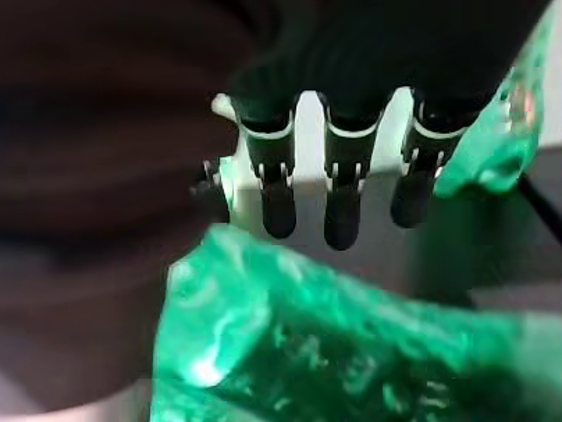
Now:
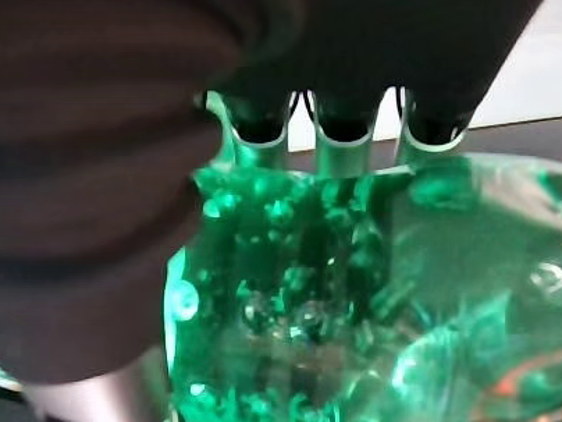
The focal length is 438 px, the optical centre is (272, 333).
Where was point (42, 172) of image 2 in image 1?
on the gripper
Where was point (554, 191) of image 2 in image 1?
moved
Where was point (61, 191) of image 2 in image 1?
on the gripper
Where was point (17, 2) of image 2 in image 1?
on the gripper
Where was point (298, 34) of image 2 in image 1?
on the gripper
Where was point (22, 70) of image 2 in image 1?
on the gripper
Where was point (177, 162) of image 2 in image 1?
on the gripper
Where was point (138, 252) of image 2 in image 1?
on the gripper
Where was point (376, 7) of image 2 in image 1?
on the gripper
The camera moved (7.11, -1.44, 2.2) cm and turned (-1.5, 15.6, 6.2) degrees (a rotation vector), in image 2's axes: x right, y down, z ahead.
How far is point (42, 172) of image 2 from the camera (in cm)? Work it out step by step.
In image 1: it moves with the camera, so can't triangulate
Depth by eye ≈ 4.4 cm
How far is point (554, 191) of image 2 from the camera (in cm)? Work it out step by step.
In image 1: it moved, so can't triangulate
Depth by eye ≈ 9.5 cm
